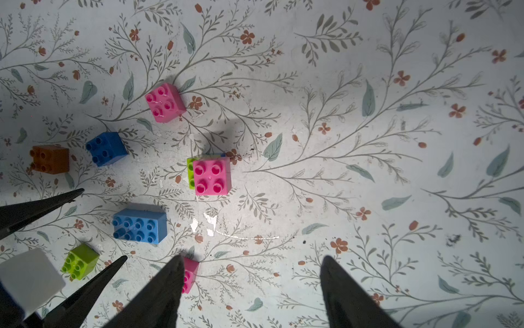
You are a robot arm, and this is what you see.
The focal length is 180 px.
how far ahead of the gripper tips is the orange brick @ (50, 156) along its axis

0.15 m

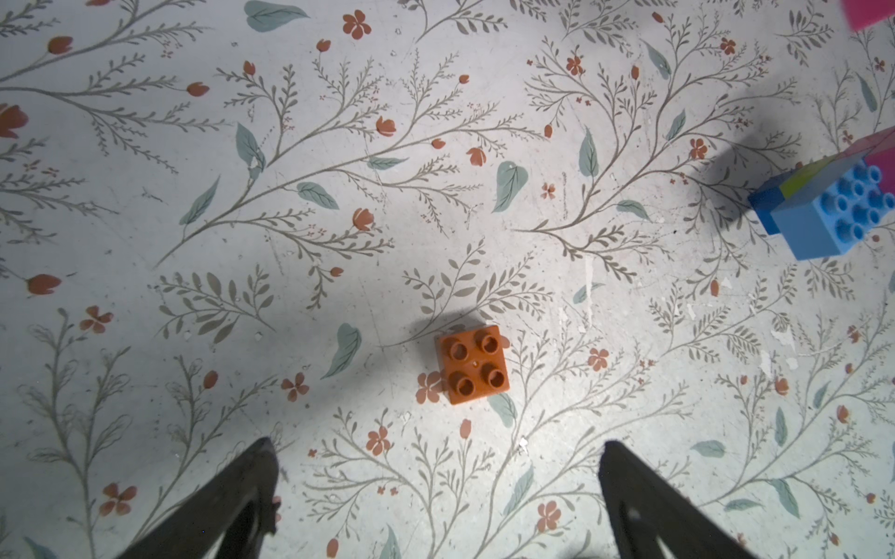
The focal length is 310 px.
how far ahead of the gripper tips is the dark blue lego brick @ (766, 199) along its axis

0.16 m

